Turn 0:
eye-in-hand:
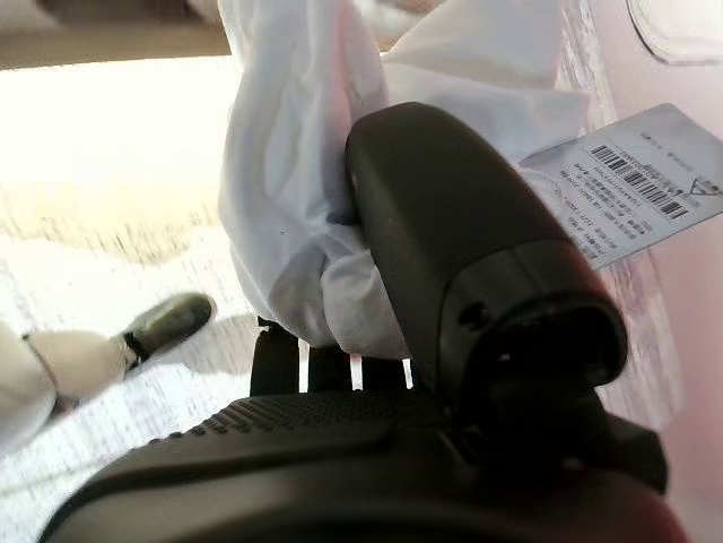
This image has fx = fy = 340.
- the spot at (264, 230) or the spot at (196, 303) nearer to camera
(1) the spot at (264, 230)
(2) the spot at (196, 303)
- 1
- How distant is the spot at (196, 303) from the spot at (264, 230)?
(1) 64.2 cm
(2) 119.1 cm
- 1
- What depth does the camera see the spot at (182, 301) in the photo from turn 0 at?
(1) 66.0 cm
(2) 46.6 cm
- 1
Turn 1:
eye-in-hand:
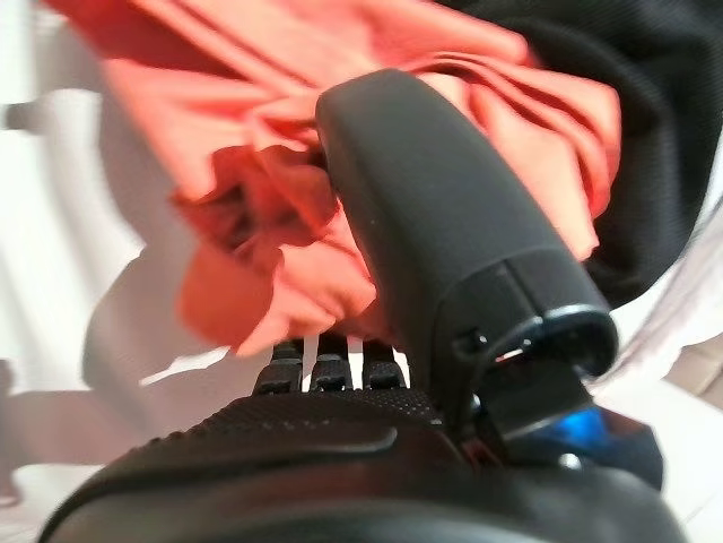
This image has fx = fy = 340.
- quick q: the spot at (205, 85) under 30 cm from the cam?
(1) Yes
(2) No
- 1
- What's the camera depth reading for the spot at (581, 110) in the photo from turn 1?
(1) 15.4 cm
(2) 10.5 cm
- 2
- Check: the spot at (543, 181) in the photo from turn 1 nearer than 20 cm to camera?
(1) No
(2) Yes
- 2
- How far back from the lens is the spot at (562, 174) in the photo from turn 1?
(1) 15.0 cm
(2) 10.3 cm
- 2
